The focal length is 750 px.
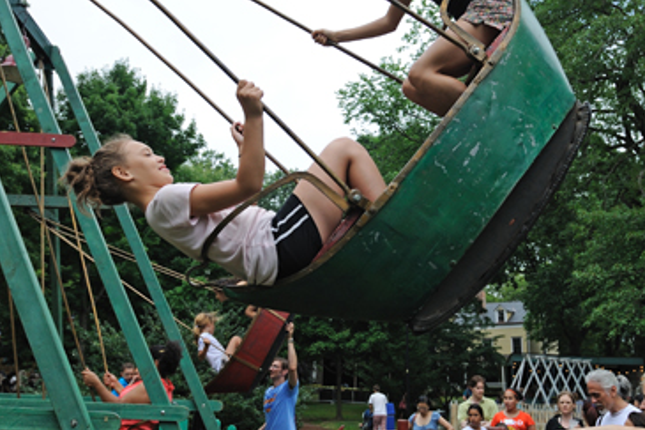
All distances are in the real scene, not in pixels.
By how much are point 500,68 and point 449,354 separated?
29314 mm

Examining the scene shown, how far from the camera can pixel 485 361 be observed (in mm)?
32037

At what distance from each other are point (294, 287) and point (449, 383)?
1179 inches

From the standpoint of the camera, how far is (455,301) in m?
2.80

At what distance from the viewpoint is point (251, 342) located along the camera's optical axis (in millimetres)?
4941

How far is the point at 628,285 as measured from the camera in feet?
53.6

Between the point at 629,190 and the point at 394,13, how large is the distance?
59.3 feet

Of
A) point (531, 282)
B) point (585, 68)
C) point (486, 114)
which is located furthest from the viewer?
point (531, 282)

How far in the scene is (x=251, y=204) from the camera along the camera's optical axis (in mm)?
2834

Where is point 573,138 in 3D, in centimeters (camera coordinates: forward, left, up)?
(298, -102, 31)

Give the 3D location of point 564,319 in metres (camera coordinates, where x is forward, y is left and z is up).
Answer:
(31.44, -10.22, -4.39)

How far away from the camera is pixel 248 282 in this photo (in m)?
2.89

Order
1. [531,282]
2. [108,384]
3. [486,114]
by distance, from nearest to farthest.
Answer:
[486,114]
[108,384]
[531,282]

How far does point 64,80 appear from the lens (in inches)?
250

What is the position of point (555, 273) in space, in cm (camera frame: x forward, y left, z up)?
(2713, -852, -212)

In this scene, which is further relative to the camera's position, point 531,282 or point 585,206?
point 531,282

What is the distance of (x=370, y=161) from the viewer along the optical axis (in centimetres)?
279

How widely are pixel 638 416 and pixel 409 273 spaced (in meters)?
2.38

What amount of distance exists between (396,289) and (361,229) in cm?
28

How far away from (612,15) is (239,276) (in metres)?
17.1

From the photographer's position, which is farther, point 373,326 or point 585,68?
point 373,326

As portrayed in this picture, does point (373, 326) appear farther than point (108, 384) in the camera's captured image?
Yes

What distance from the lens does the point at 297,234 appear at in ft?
9.18
